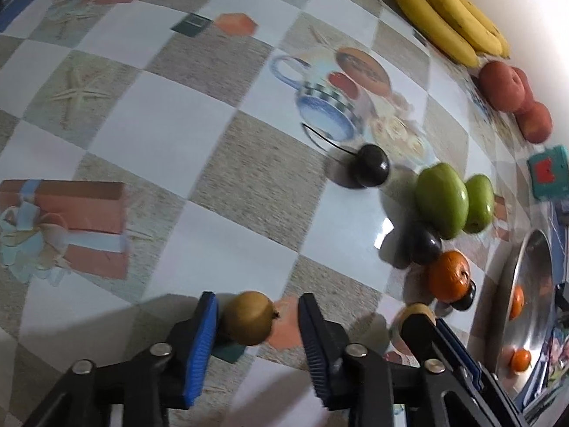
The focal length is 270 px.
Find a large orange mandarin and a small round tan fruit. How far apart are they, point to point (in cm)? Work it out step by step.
Large orange mandarin: pixel (448, 274), depth: about 14.4 cm
Small round tan fruit: pixel (249, 314), depth: about 10.9 cm
Offset in the image plane: about 13.2 cm
Depth offset = 14.4 - 10.9 = 3.5 cm
Total distance = sqrt(offset in the image plane^2 + depth offset^2) = sqrt(13.2^2 + 3.5^2) = 13.7 cm
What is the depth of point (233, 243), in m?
0.14
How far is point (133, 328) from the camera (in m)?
0.12
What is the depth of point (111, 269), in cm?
12.1
